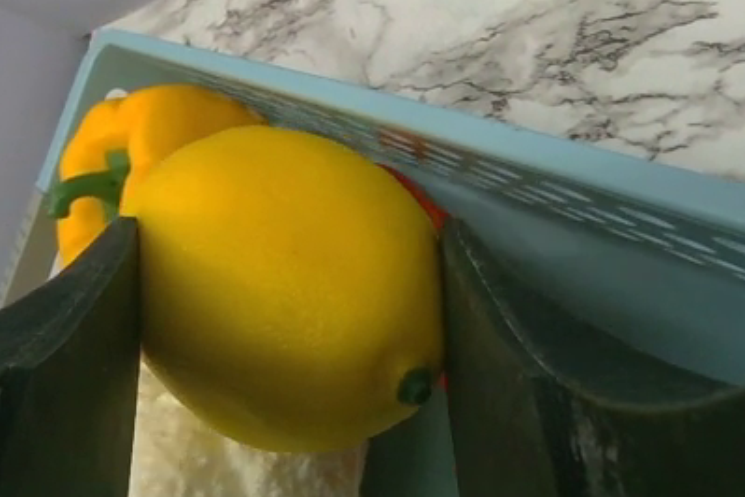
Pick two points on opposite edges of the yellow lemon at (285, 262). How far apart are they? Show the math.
True size: about 6.0 cm
Edges: (265, 126), (314, 451)
Size in pixels = sqrt((314 - 265)^2 + (451 - 126)^2) = 329 px
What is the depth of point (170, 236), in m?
0.126
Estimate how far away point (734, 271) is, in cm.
14.3
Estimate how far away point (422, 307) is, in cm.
12.6
